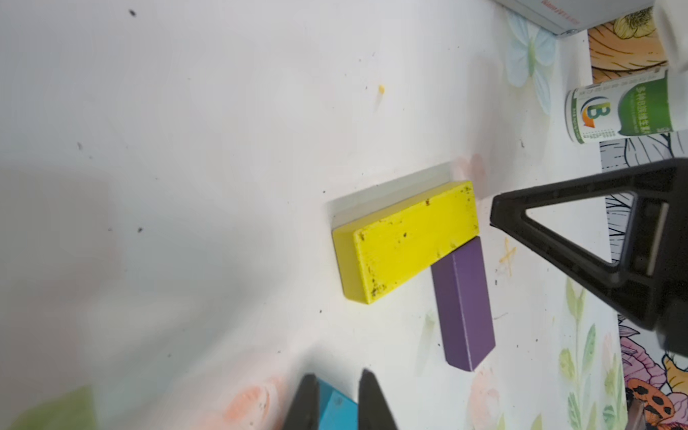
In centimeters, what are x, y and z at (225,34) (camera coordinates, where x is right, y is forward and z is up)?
(-4.0, 11.3, 5.7)

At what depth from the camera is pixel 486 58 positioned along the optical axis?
23.0 cm

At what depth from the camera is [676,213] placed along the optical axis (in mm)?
142

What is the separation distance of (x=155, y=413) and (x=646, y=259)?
201 millimetres

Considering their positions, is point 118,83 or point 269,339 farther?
point 269,339

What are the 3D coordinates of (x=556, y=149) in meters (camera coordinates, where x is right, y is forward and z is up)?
(0.192, 0.309, 0.056)

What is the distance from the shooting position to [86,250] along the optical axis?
0.089 metres

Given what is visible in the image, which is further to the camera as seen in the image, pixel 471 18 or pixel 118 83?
pixel 471 18

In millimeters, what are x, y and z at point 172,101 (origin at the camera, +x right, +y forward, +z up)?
(-52, 103, 32)

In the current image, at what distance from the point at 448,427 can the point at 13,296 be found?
20.0cm

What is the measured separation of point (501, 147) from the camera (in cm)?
24.2

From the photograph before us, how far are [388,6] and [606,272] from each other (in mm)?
161

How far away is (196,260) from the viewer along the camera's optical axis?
0.353 ft

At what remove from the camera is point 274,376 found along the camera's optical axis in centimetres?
12.5

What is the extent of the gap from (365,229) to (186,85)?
0.257ft

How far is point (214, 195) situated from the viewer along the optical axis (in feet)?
0.364

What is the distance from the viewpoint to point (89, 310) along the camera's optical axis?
90mm

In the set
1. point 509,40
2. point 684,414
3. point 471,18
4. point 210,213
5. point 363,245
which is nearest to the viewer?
point 210,213

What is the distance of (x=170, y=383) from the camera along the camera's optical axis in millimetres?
103

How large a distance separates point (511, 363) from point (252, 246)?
0.704ft

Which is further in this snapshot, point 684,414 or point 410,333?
point 684,414

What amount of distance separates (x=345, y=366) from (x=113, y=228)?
0.325 ft

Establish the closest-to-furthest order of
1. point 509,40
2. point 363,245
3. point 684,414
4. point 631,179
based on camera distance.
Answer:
1. point 363,245
2. point 631,179
3. point 509,40
4. point 684,414
